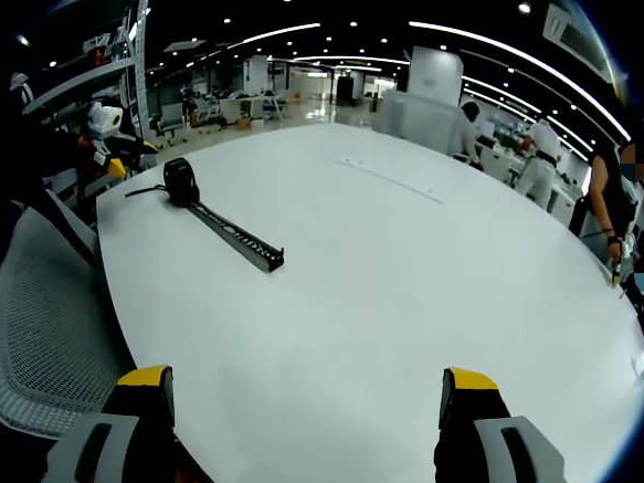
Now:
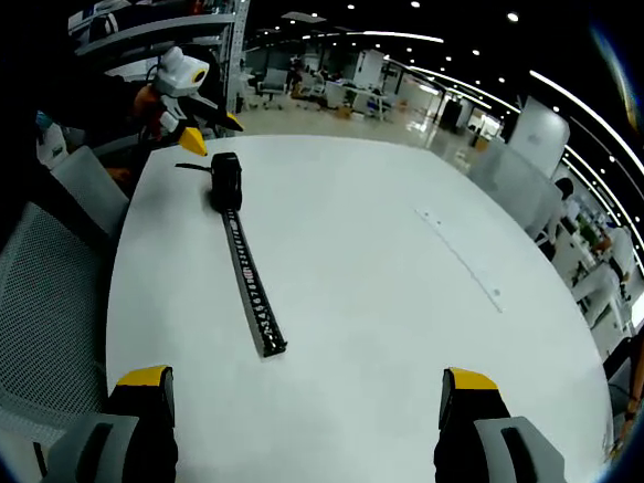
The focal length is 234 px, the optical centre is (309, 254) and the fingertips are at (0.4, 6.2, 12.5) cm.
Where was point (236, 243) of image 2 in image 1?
[210, 217]
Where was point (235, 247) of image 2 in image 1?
[211, 220]
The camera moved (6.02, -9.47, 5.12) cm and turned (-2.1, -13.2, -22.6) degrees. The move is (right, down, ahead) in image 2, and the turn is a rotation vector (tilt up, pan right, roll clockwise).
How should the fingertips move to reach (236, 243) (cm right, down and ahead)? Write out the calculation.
Match in image 1: (210, 217)
Lens distortion: too large to triangulate
Estimated depth ≈ 31.5 cm
Right of the camera ≈ -10.1 cm
Down from the camera ≈ -1.5 cm
Offset = (right, down, depth) − fingertips = (-10.1, -1.5, 31.5) − (0.4, 6.2, 12.5) = (-10.5, -7.7, 19.0) cm
Is that point where the fingertips would close? no
